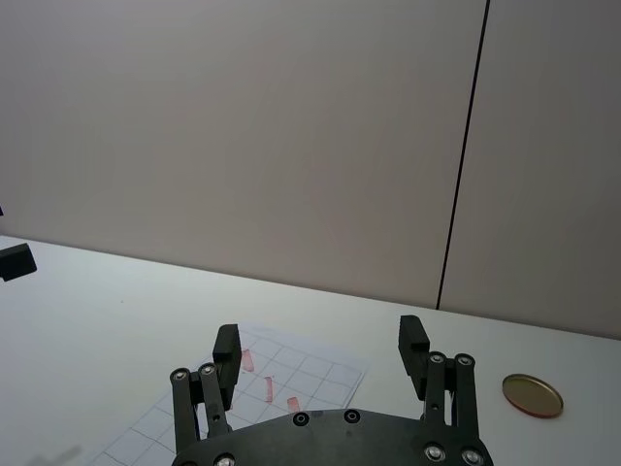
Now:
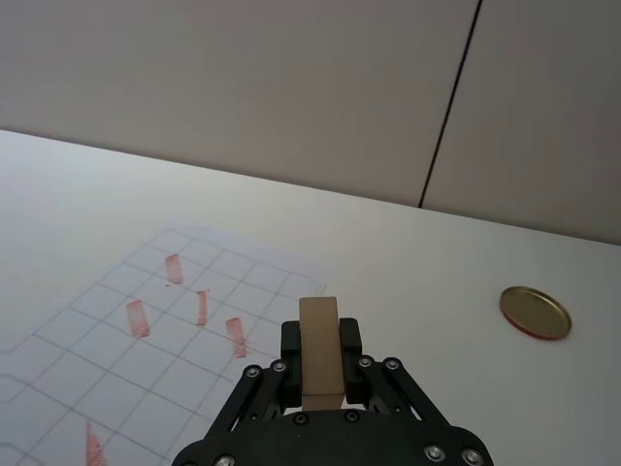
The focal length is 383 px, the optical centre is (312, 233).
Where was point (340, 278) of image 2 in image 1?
[372, 367]
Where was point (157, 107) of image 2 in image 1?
[231, 237]
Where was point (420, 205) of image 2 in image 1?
[437, 307]
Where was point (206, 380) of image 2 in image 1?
hidden
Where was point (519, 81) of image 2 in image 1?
[499, 212]
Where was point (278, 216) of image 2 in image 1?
[323, 318]
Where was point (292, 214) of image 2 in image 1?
[333, 316]
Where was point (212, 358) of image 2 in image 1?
hidden
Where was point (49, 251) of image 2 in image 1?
[158, 347]
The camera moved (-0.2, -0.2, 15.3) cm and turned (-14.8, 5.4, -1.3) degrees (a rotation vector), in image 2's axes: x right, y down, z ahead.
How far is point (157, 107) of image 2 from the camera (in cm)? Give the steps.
Same point in image 1: (231, 237)
Lens distortion: small
Without the rotation = (231, 237) rotated by (14.8, -5.4, 1.3) degrees = (190, 132)
Shift in x = 190 - 157 = 33 px
Pixels from centre = 190 - 312 = -122 px
Depth = (focal length * move right - pixels from centre * move ahead) / shift = (383 * (-0.2) - (-122) * 15.3) / 33 = (-76.6 - (-1866.6)) / 33 = 1790 / 33 = 54.2 cm
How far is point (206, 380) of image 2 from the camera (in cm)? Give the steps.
Same point in image 1: hidden, so can't triangulate
Depth by eye ≈ 30.9 cm
